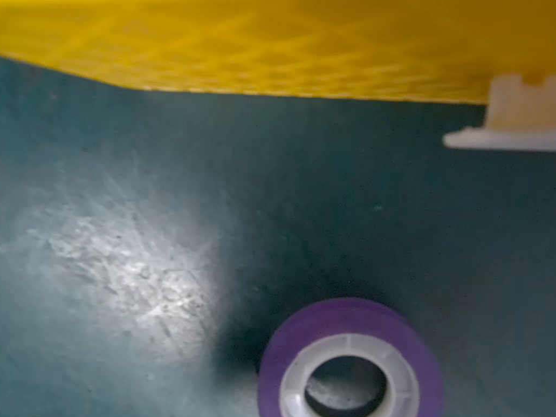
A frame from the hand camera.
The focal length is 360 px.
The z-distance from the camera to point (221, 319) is 4.4in.
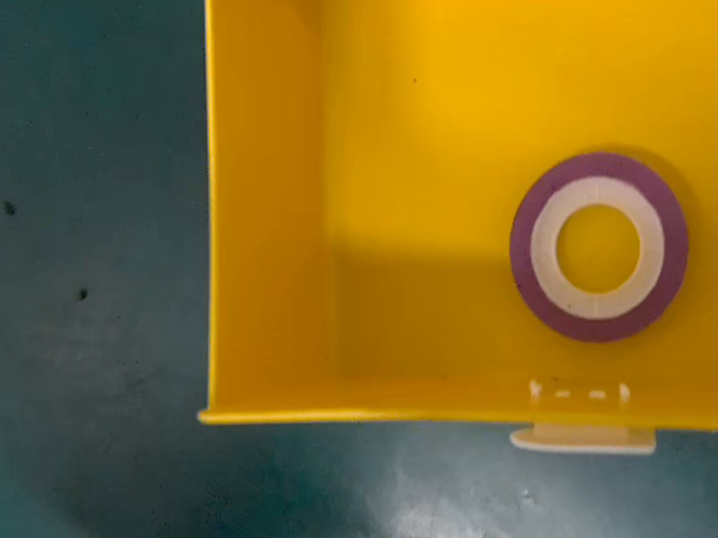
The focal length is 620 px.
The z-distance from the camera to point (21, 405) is 10.9in.
